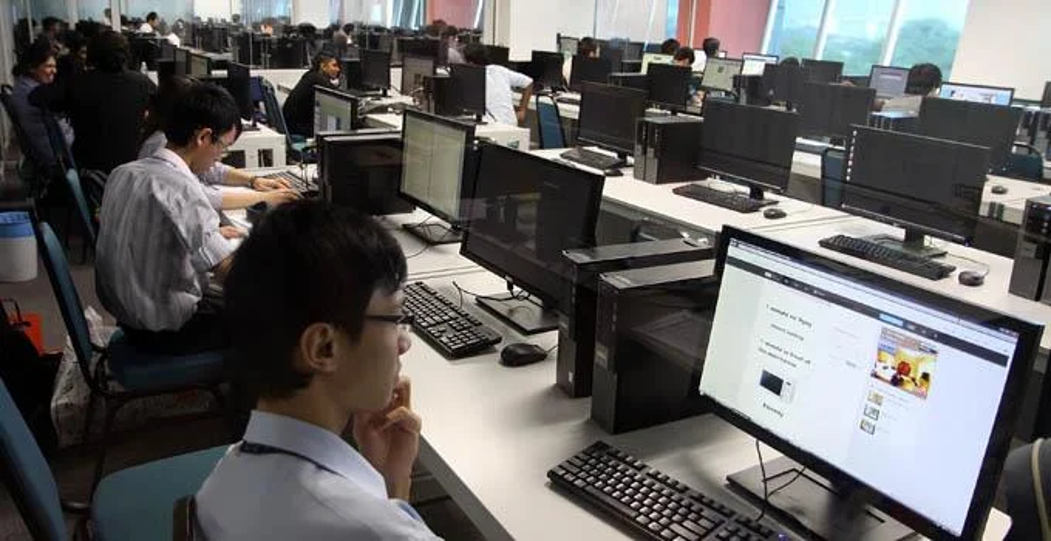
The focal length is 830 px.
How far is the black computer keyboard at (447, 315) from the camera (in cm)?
206.4
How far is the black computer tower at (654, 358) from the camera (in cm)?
159.7
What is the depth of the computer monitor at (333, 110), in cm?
396.5
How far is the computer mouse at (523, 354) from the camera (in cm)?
191.5
